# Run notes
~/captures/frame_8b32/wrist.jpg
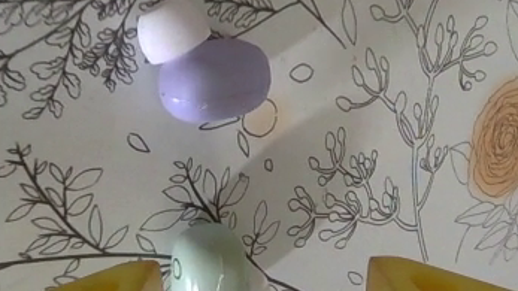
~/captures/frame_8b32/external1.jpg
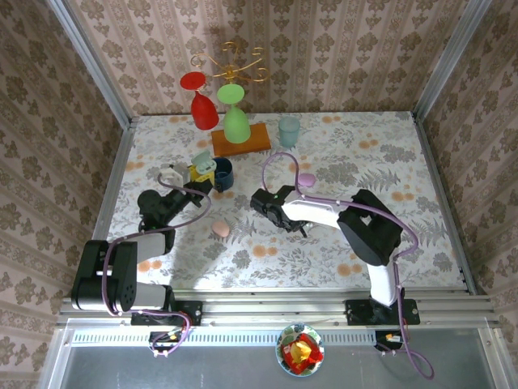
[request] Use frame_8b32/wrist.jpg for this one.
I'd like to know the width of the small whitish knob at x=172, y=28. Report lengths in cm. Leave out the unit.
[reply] 1.2
